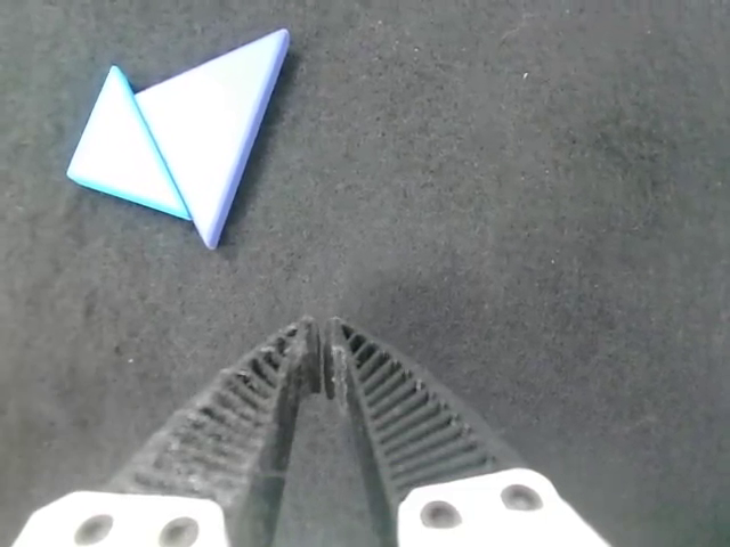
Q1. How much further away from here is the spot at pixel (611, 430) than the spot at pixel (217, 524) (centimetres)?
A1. 8.3

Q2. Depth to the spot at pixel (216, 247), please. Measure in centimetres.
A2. 15.3

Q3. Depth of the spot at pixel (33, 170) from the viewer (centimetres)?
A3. 15.1

